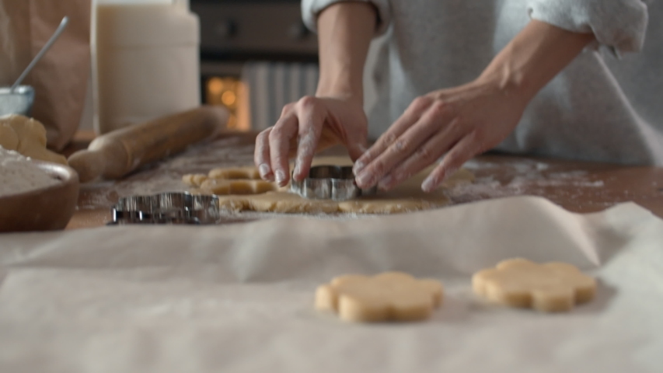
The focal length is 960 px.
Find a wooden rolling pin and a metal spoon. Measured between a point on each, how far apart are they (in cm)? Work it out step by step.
Wooden rolling pin: pixel (146, 142), depth ~ 112.7 cm
Metal spoon: pixel (40, 53), depth ~ 110.6 cm
Difference in the image plane ~ 15.5 cm
Depth difference = 112.7 - 110.6 = 2.1 cm
Total distance = sqrt(difference in the image plane**2 + depth difference**2) = sqrt(15.5**2 + 2.1**2) = 15.6 cm
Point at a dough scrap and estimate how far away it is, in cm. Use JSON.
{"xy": [306, 206], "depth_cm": 92.1}
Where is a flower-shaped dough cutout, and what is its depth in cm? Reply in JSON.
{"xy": [380, 297], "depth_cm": 69.7}
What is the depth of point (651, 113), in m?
1.272
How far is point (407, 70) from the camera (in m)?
1.351
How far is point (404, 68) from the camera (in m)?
1.355
